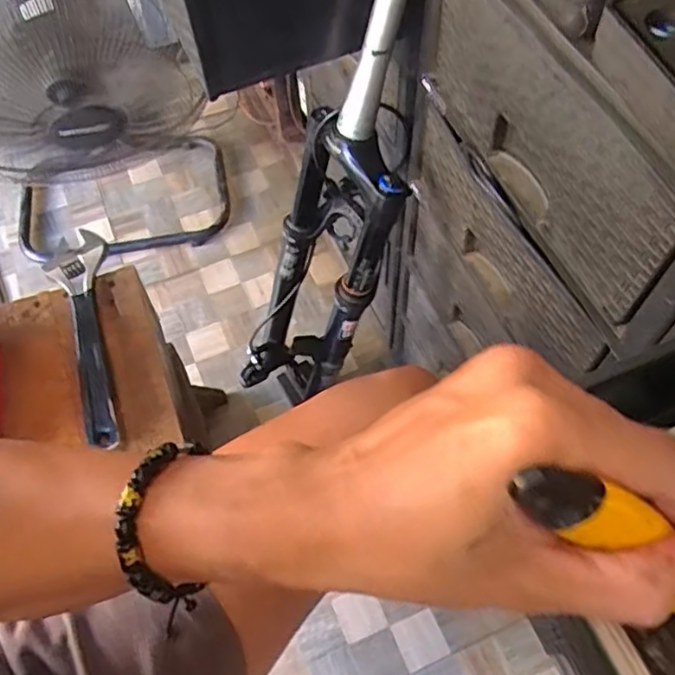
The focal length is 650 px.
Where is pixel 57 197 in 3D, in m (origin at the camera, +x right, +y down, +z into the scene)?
(-0.586, -0.293, 1.360)

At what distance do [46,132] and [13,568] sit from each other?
3.122 feet

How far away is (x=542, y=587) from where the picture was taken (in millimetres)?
202

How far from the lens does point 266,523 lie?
8.97 inches

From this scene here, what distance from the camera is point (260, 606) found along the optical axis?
1.529 feet

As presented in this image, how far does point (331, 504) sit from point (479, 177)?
456mm

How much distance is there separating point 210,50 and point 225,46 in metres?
0.014

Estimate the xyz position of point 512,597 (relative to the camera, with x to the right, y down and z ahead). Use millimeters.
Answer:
(55, 82, 205)

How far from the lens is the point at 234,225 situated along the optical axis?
1369mm

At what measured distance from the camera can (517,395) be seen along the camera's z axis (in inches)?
7.68

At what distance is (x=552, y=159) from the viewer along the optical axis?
1.608 ft

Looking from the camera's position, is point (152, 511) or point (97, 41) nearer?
point (152, 511)

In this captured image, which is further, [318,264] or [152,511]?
[318,264]

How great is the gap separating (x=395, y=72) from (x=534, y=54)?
24.5 cm

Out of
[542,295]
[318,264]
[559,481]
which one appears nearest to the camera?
[559,481]

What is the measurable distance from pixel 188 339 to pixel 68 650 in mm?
827

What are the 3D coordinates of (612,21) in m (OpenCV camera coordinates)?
(0.159, -0.183, 0.376)

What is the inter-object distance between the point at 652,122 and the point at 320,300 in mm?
914

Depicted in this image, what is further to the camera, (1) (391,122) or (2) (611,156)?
(1) (391,122)

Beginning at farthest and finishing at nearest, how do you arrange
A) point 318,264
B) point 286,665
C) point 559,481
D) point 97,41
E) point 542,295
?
point 318,264
point 97,41
point 286,665
point 542,295
point 559,481

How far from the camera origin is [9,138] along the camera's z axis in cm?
108.6

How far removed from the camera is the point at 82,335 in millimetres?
730

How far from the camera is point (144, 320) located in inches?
29.56
